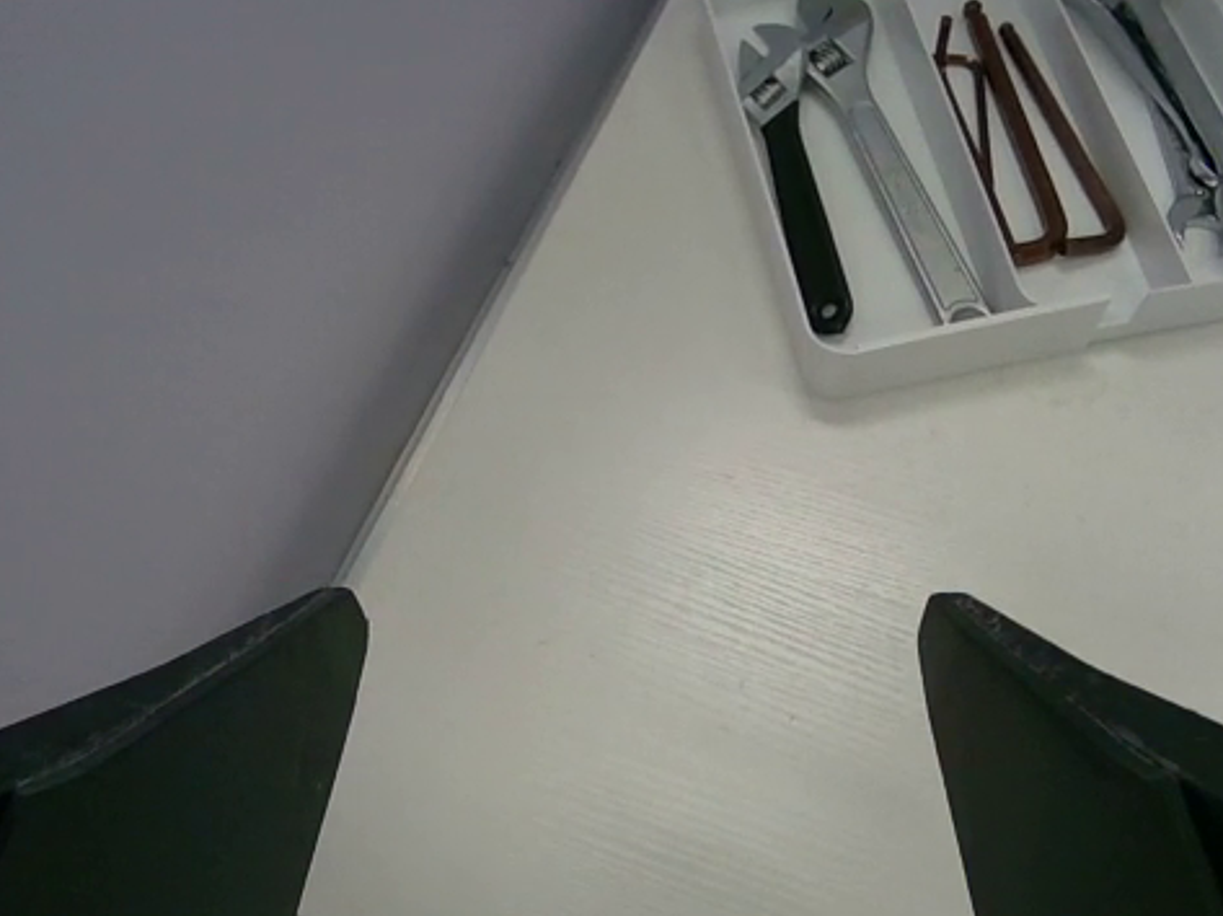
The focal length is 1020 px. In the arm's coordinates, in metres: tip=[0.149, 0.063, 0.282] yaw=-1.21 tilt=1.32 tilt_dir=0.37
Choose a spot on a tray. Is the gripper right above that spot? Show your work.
Tray: at (973, 353)
Spot straight below the gripper: (707, 835)
Error right in the image ≈ 0.124 m
Error up in the image ≈ 0.207 m
Image right, in the arm's axes = (cos(yaw), sin(yaw)) = (cos(-1.21), sin(-1.21)) = (0.353, -0.936)
Image up, in the arm's axes = (-sin(yaw), cos(yaw)) = (0.936, 0.353)
Move = error right × image right + error up × image up = 0.124 × (0.353, -0.936) + 0.207 × (0.936, 0.353) = (0.238, -0.043) m
Goal = tip + move = (0.149, 0.063) + (0.238, -0.043) = (0.387, 0.020) m
Distance to move = √(0.238² + (-0.043)²) = 0.242 m
Lined up (within 0.02 m)? 0.242 ≥ 0.02, so no
